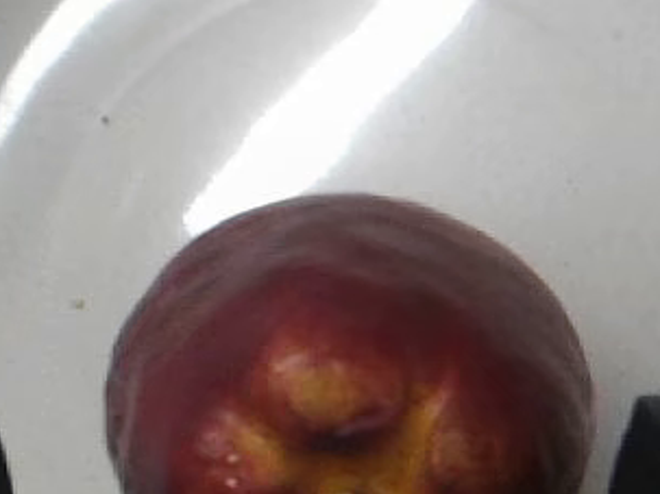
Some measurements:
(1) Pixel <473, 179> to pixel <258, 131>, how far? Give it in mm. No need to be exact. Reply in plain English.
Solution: I get 36 mm.
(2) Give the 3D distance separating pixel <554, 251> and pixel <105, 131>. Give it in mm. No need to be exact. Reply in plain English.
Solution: It comes to 78 mm.
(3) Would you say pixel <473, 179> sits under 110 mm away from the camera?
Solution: No.
